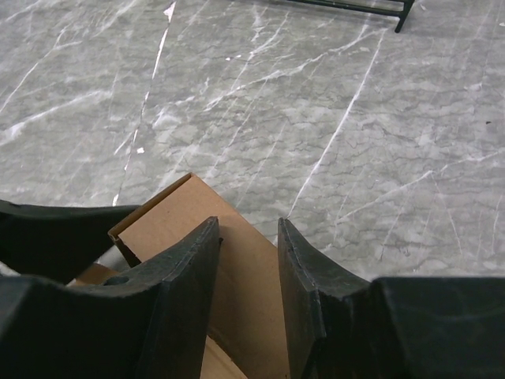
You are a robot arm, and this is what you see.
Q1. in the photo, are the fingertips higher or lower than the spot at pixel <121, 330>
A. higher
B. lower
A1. A

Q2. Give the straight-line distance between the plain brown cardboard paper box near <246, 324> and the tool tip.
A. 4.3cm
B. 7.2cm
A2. A

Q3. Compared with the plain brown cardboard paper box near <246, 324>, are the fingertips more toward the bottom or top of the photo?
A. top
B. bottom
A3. A

